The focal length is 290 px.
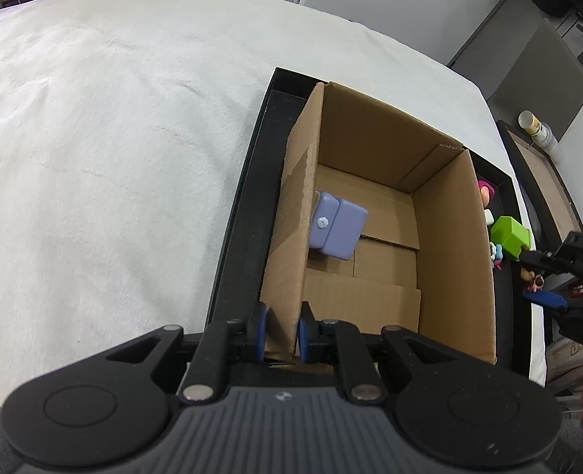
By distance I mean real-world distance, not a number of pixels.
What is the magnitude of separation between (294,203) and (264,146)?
0.391 feet

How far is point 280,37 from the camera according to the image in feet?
1.150

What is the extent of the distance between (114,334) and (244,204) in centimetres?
14.0

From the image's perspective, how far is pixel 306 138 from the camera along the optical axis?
0.169m

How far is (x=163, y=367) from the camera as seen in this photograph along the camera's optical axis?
6.9 centimetres

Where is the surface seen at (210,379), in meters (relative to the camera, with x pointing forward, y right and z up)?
(0.062, -0.019, -0.034)

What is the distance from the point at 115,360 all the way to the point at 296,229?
0.103m

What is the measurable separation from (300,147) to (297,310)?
0.343 ft

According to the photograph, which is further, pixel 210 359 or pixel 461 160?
pixel 461 160

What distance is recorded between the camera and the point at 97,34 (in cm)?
27.1

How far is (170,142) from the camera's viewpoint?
0.756 ft

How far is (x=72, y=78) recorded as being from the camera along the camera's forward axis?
0.231 meters

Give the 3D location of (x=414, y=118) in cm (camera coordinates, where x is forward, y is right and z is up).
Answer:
(19.5, 9.6, 9.1)

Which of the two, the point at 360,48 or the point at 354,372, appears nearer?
the point at 354,372

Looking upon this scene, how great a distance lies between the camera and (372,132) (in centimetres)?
21.0

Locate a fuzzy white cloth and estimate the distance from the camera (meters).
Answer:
[112, 156], 0.209 meters

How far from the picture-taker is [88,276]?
0.170 metres

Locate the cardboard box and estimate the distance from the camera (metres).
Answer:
(452, 253), 0.203 metres

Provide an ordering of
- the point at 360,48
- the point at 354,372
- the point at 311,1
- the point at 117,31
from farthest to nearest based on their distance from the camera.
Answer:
the point at 311,1 → the point at 360,48 → the point at 117,31 → the point at 354,372

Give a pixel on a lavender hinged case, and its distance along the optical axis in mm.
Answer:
(338,229), 192 mm
